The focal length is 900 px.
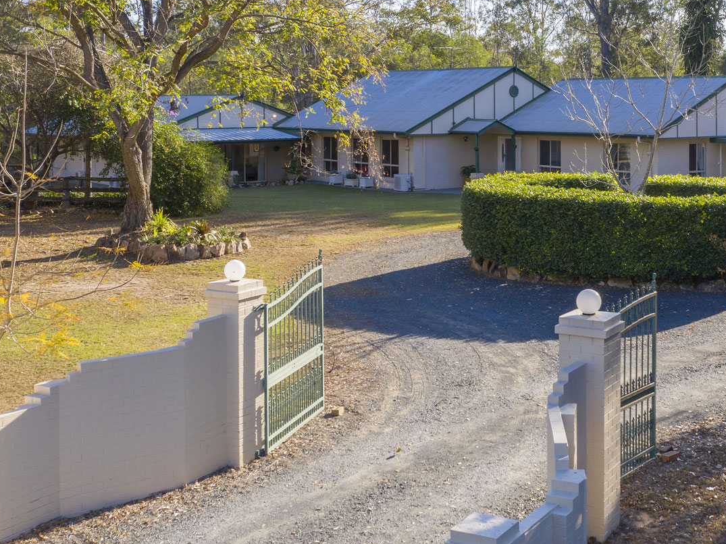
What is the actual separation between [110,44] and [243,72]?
11056 mm

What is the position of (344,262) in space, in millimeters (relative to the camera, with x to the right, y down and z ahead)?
(-360, -217, 19275)

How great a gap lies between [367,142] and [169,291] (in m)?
6.21

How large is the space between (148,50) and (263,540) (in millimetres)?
12937

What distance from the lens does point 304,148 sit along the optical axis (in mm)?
38081

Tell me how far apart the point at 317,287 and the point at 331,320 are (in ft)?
14.7

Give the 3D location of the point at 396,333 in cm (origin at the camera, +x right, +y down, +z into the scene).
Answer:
(50, 89, 1329)

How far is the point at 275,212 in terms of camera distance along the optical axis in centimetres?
2808

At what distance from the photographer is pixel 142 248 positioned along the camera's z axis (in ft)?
64.2

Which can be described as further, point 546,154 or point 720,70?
point 720,70

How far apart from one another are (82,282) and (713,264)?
11.4 m

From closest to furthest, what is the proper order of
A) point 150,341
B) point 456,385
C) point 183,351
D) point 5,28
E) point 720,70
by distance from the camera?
1. point 183,351
2. point 456,385
3. point 150,341
4. point 5,28
5. point 720,70

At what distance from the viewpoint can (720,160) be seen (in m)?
28.4

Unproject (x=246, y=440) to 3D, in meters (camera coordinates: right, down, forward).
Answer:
(-1.06, 1.55, 8.63)

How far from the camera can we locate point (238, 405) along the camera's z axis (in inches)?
334

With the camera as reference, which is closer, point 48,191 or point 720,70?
point 48,191

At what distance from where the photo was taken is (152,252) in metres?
19.4

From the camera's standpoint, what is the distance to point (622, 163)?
3001cm

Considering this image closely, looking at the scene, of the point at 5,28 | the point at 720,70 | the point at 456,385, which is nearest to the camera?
the point at 456,385

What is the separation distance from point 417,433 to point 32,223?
20.5 m

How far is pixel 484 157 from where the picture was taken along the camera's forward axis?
3483 cm

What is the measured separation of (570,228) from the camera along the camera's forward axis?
50.2 feet
